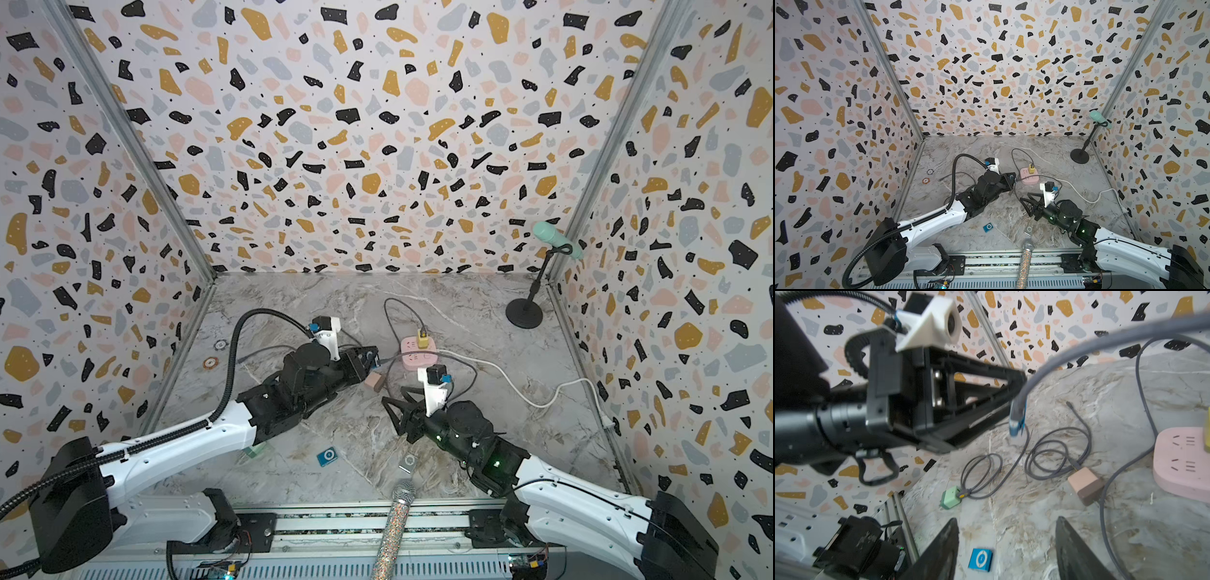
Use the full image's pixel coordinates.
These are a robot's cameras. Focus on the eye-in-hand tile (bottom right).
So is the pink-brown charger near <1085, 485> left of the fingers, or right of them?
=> My answer: right.
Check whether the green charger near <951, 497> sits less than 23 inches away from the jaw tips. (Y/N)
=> Y.
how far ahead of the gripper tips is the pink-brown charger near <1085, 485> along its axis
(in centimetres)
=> 13.9 centimetres ahead.
